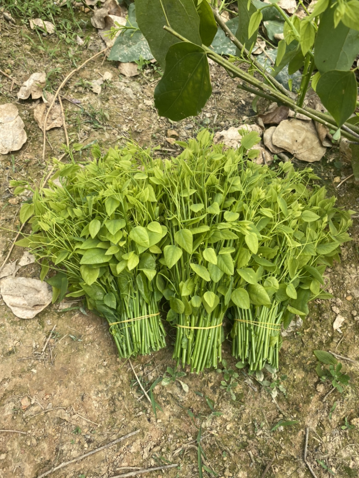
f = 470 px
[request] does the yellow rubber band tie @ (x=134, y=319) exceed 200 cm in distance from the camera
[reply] no
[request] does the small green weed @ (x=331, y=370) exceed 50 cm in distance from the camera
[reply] yes
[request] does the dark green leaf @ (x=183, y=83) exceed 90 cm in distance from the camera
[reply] no
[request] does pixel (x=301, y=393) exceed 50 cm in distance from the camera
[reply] yes
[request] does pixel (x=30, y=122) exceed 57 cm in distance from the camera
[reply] yes
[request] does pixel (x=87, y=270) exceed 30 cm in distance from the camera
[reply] yes
